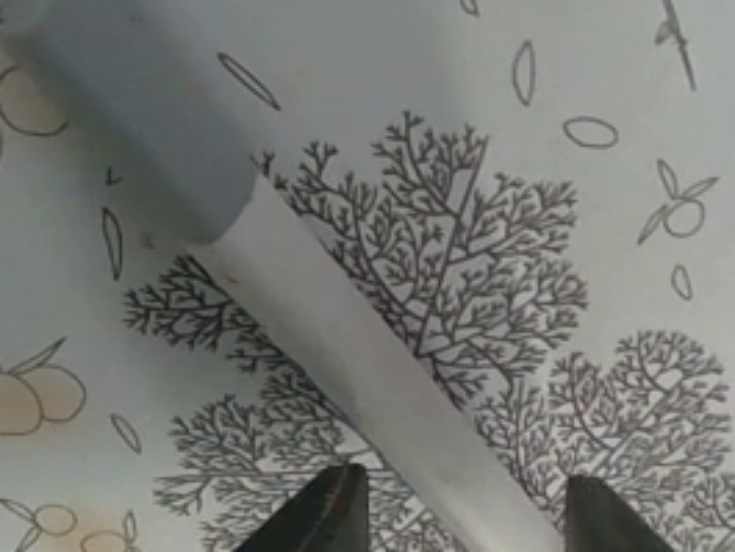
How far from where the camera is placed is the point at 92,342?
0.469 ft

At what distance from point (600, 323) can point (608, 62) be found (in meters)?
0.04

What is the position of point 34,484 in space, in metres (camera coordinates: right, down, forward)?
(-0.046, 0.029, 0.155)

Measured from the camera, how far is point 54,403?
14.7 cm

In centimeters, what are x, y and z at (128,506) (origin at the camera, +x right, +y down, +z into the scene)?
(-3.5, 3.4, 16.0)

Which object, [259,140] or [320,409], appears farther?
[320,409]

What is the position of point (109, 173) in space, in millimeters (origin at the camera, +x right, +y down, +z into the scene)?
(-29, -12, 130)

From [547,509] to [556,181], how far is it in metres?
0.06

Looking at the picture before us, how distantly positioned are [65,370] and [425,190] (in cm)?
5.2

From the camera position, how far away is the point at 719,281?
151 millimetres

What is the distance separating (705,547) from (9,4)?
5.48 inches

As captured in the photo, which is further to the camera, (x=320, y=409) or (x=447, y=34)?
(x=320, y=409)

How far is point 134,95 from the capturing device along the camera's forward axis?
0.397 ft

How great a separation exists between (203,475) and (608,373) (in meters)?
0.06

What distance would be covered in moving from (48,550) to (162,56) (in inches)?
3.15

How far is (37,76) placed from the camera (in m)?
0.12

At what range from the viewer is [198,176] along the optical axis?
0.13 metres

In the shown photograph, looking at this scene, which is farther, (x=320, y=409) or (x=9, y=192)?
(x=320, y=409)

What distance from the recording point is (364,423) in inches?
5.99

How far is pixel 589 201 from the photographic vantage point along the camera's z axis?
0.14 m

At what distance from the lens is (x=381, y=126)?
13.1 cm
